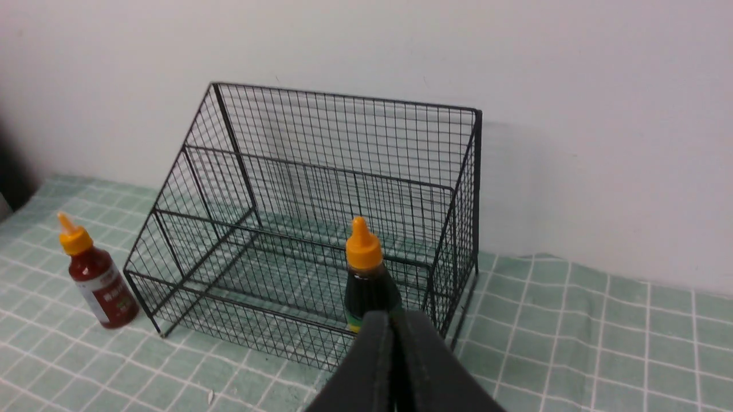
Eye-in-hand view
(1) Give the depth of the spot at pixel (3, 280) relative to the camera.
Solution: 821 mm
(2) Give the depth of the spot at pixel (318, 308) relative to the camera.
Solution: 690 mm
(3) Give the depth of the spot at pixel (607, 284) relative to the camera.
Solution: 661 mm
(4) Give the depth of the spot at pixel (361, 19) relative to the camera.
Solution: 592 mm
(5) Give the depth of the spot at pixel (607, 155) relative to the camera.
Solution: 579 mm
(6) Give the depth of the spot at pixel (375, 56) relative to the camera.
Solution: 614 mm
